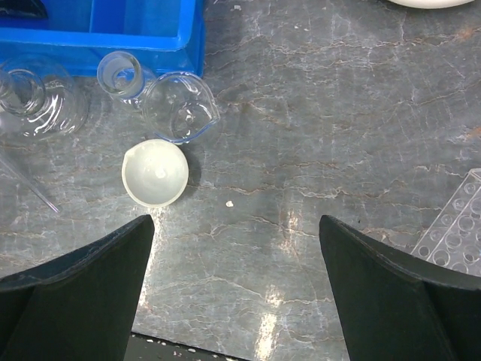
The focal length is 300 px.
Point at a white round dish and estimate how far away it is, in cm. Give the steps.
Location: (155, 172)
Endpoints: (155, 139), (155, 207)
Apparent span = 207 - 139 = 68 px
Actual span ~ 6.5 cm
Distance from the camera = focal length * actual span / apparent span = 300 * 6.5 / 68 = 28.7 cm
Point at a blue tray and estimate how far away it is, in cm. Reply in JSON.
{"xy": [113, 37], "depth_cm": 22.0}
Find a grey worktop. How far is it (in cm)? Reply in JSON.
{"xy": [315, 135], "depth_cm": 29.6}
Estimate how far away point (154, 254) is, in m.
0.300
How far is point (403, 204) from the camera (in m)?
0.291
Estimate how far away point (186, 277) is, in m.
0.298
